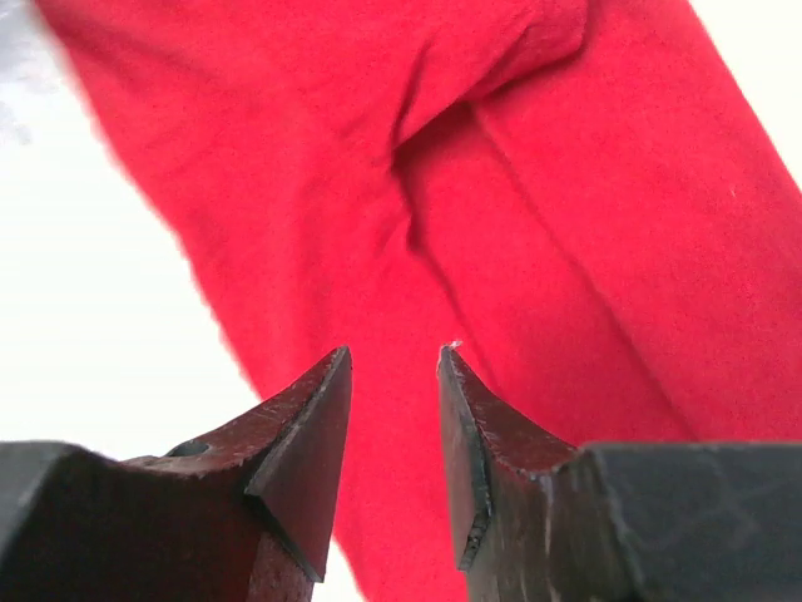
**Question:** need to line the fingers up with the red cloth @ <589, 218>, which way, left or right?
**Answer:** right

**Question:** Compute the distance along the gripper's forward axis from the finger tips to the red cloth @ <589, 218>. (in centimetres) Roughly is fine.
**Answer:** approx. 8 centimetres

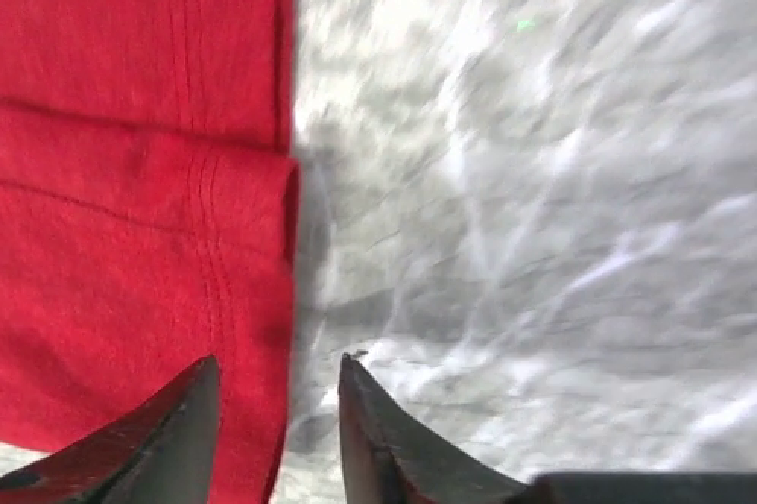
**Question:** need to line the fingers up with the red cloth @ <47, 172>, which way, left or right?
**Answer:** left

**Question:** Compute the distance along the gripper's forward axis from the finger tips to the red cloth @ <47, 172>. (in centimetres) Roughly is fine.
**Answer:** approx. 4 centimetres

